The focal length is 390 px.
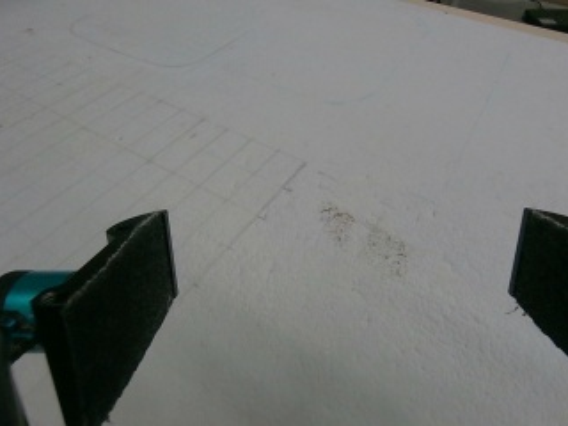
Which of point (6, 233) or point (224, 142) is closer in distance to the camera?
point (6, 233)

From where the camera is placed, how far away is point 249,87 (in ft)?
0.907

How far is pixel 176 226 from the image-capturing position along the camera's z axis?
19.3 cm

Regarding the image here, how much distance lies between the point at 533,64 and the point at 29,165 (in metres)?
0.363

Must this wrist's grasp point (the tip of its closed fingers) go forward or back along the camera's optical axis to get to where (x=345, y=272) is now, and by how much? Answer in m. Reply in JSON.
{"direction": "forward", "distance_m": 0.062}

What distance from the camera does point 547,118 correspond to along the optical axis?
0.249 m

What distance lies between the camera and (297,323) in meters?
0.158

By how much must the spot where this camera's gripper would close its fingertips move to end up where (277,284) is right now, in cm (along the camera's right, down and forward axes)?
(-1.6, 2.3, 5.8)

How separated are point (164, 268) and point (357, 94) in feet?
0.699

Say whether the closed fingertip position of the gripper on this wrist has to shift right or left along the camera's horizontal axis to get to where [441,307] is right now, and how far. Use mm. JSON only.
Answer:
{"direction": "right", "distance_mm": 53}

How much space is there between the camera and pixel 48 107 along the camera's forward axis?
0.865 ft

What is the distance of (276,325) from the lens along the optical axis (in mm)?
158

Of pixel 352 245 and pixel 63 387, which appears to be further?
pixel 352 245

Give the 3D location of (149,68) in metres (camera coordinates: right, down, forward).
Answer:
(-0.102, -0.110, 0.297)

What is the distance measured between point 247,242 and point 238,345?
51mm

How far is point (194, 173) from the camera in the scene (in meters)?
0.219

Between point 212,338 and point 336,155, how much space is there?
0.412ft

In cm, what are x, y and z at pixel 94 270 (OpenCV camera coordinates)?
(-3.4, 1.0, 7.0)

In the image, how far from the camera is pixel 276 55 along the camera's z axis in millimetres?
306

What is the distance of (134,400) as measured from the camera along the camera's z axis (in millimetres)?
140

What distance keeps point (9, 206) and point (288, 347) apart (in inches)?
6.42

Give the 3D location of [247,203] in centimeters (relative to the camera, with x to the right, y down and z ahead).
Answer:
(-1.9, -0.5, 20.2)

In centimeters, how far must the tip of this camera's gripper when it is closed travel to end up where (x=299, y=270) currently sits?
6.6

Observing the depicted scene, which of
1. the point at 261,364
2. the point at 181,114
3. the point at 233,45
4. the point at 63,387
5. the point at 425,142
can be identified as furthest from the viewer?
the point at 233,45

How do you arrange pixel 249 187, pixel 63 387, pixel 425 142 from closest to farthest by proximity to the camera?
pixel 63 387, pixel 249 187, pixel 425 142

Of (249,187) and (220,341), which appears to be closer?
(220,341)

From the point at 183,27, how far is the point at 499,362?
34.5 cm
